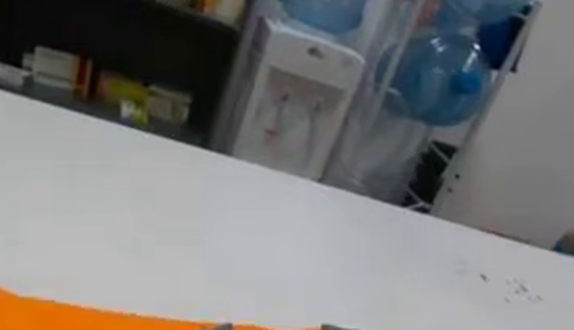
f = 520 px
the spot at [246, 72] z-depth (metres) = 1.69
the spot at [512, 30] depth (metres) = 1.62
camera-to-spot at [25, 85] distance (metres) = 1.59
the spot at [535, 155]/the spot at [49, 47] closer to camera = spot at [49, 47]
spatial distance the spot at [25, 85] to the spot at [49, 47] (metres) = 0.20
